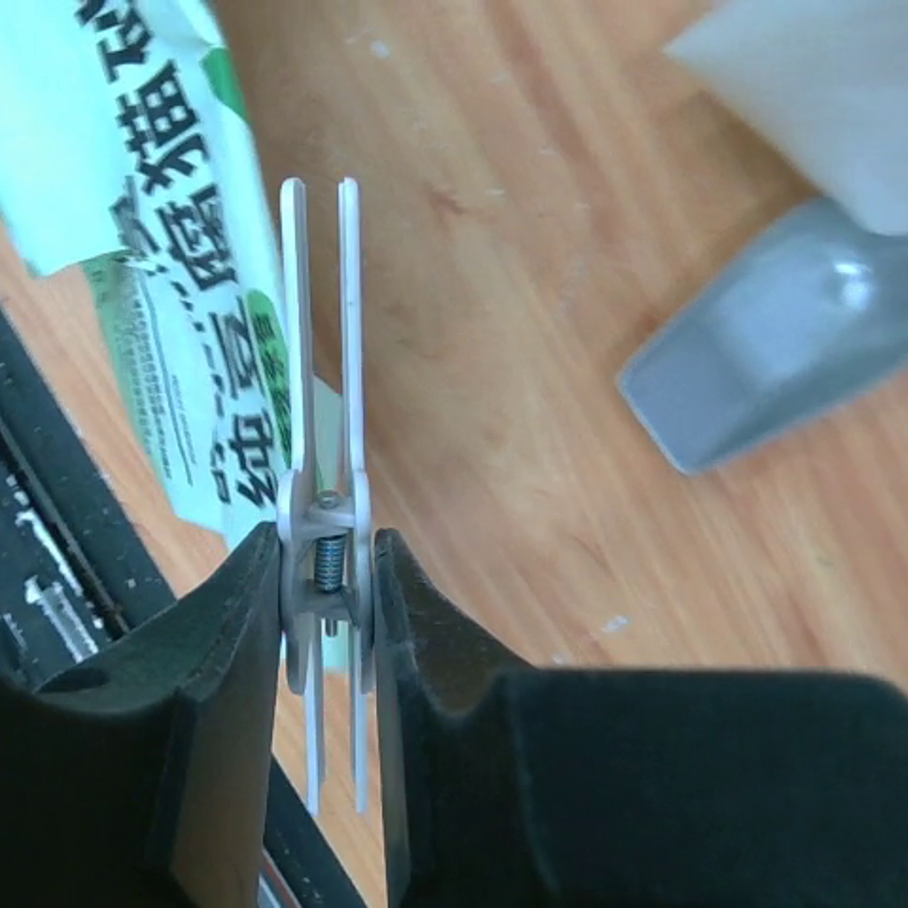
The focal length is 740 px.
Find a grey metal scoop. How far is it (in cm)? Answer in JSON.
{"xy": [827, 303], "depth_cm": 33.2}
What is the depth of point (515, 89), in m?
0.333
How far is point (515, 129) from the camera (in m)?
0.335
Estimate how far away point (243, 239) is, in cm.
18.4
